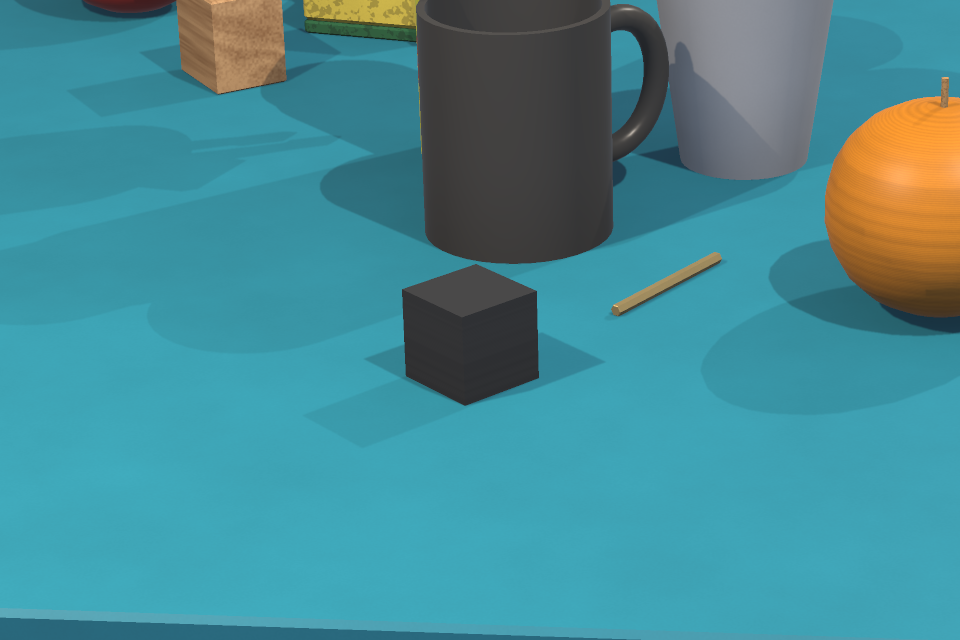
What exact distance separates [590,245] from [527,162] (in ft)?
0.149

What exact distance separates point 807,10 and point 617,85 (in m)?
0.153

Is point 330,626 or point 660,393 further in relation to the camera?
point 660,393

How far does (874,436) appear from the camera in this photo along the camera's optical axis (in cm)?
89.6

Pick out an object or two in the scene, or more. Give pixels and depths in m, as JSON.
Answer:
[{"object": "cube", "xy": [470, 334], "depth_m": 0.918}]

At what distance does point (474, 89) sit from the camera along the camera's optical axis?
39.80 inches

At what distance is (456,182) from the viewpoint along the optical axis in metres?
1.031

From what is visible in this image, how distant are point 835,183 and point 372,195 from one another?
0.213 meters

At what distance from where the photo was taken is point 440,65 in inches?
40.04

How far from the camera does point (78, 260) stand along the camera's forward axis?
1.051 metres

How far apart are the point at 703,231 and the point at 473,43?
0.121 meters

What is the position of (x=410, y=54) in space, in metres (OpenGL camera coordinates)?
(-0.031, 0.118, -1.260)

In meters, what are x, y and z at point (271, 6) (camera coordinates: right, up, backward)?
(-0.089, 0.134, -1.214)

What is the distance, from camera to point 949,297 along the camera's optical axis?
0.951 m

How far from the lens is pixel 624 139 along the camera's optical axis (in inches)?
42.53

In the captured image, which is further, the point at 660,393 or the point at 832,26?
the point at 832,26

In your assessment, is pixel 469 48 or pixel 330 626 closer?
pixel 330 626

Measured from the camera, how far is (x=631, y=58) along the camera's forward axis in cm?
124.6
